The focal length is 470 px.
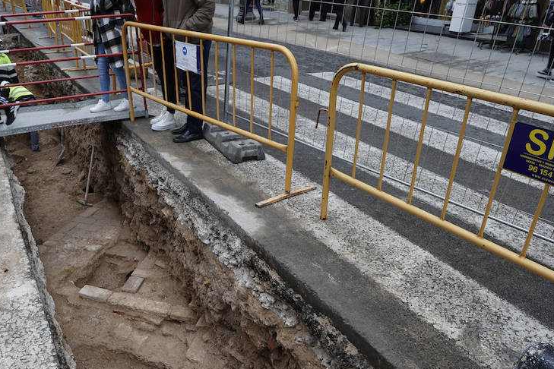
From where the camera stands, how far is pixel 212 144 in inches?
201

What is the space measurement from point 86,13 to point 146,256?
4714 millimetres

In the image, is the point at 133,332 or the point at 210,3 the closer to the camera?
the point at 133,332

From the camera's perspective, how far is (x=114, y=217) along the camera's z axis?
18.9ft

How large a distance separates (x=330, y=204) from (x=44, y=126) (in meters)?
3.64

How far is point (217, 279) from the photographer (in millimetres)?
3571

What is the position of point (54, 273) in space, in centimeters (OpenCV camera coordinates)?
(-225, 89, 437)

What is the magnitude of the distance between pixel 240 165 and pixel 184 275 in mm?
1213

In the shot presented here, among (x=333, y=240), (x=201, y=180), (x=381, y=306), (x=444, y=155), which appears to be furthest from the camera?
(x=444, y=155)

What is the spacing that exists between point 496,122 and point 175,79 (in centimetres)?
400

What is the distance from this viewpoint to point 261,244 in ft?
10.7

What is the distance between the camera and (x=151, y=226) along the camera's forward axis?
16.0 feet

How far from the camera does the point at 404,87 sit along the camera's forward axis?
7998 mm

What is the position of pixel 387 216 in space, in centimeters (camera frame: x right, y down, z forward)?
(84, 27, 385)

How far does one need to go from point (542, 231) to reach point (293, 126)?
2.04 meters

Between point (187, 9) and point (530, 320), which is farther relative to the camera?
point (187, 9)

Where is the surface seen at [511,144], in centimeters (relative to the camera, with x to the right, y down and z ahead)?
(111, -17, 251)

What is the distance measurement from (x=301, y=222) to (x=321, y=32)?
375 inches

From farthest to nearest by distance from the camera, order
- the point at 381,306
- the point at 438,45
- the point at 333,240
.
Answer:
the point at 438,45, the point at 333,240, the point at 381,306

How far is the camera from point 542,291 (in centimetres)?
302

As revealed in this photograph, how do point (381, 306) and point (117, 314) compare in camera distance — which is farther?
point (117, 314)

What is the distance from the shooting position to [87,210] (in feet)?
19.3

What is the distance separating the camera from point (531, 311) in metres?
2.83
